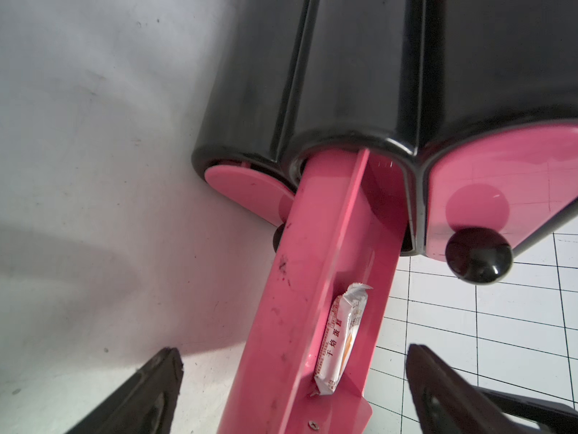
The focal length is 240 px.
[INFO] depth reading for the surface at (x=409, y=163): 0.096m
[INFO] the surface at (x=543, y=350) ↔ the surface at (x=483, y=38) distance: 0.822m
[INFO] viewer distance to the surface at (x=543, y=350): 0.592m
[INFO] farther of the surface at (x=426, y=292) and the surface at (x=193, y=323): The surface at (x=426, y=292)
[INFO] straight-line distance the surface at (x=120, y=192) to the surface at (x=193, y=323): 0.085m
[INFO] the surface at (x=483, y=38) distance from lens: 0.087m
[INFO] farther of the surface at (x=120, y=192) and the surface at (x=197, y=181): The surface at (x=197, y=181)
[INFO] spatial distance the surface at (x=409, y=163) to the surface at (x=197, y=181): 0.115m
